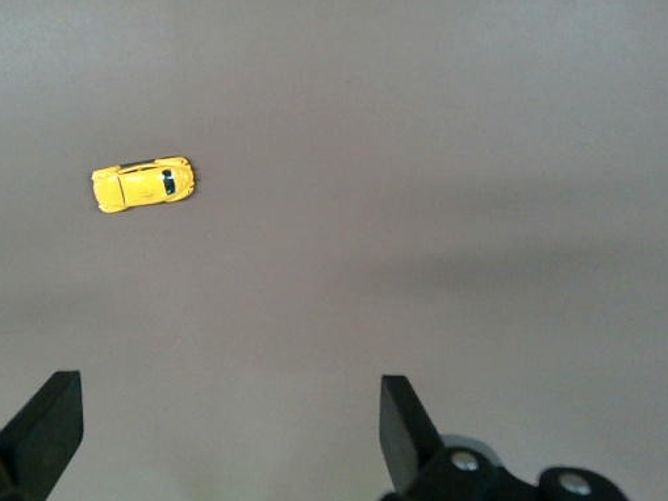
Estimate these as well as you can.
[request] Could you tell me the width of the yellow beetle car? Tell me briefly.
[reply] Around 1.8 inches, I'd say.
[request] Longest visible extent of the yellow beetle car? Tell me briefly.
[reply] That's around 4.2 inches.
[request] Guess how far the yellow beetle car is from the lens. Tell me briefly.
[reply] It's 20.3 inches away.
